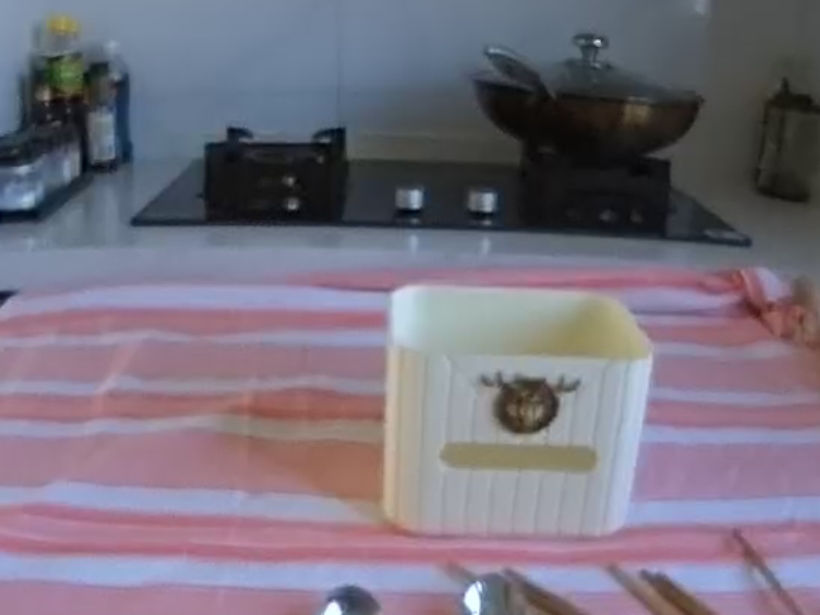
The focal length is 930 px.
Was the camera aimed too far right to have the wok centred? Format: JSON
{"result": "no"}
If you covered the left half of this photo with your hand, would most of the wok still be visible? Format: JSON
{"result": "yes"}
